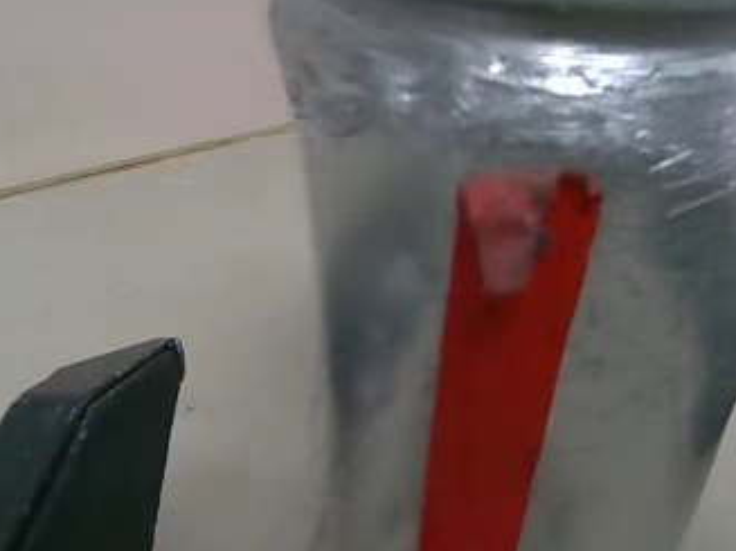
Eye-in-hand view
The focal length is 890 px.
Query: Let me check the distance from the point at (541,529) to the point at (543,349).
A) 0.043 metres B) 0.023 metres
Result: B
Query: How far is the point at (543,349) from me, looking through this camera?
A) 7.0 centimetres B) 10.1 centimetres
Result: A
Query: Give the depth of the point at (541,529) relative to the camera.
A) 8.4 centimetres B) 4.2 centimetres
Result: A
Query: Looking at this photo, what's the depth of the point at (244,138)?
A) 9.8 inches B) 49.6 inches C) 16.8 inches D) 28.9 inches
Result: A
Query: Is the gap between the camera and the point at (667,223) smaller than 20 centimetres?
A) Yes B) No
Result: A
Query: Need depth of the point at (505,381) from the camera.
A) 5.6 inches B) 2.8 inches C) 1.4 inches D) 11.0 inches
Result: B
